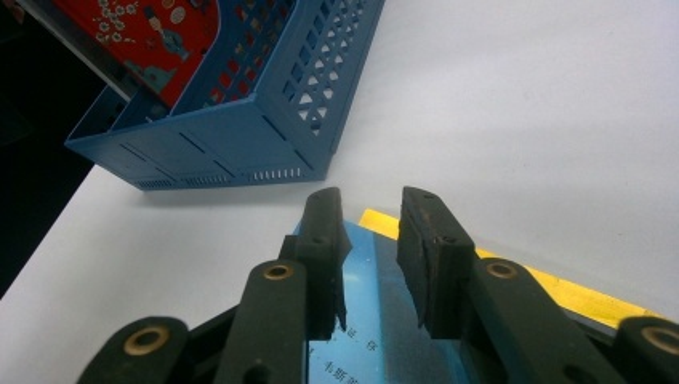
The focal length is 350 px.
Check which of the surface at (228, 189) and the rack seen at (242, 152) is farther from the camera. surface at (228, 189)
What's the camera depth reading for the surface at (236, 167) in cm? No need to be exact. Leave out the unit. 28
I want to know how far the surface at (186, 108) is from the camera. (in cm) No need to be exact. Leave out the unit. 26
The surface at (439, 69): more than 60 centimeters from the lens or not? No
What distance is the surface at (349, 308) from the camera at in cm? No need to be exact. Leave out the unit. 17
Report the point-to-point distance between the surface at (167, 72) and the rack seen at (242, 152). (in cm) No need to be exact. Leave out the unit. 13
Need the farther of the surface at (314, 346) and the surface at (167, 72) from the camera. surface at (167, 72)
